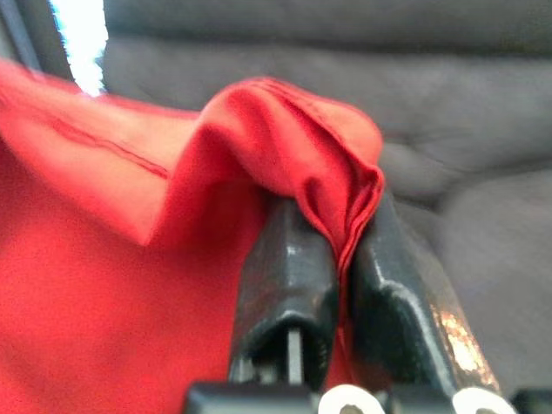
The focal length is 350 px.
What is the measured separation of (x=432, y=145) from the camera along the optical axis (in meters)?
0.70

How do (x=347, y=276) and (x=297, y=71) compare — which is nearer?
(x=347, y=276)

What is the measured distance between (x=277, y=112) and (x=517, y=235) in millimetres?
543

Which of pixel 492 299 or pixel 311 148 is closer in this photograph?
pixel 311 148

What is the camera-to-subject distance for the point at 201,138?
2.58 inches

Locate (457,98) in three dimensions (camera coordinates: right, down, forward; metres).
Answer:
(0.350, -0.210, 0.669)

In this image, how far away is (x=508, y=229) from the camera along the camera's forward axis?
502mm

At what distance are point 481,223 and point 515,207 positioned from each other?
0.186 ft

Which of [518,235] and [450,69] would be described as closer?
[518,235]

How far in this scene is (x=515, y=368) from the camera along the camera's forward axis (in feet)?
1.08

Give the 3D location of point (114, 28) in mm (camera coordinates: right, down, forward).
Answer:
(-482, -533, 1032)

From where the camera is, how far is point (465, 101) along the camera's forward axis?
0.66 metres

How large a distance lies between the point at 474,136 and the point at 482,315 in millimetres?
394

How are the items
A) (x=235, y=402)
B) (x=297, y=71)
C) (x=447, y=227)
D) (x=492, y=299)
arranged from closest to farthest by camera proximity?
(x=235, y=402) → (x=492, y=299) → (x=447, y=227) → (x=297, y=71)

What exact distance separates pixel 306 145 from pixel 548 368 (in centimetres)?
38.8

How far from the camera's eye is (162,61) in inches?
38.24

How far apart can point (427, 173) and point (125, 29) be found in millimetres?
922

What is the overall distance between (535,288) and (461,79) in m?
0.43

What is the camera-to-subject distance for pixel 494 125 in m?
0.64

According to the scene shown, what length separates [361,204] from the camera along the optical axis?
0.200 ft

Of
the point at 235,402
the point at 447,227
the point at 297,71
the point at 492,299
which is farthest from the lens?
the point at 297,71

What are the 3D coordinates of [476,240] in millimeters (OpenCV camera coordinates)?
(299, 49, 520)

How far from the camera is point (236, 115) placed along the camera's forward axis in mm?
64
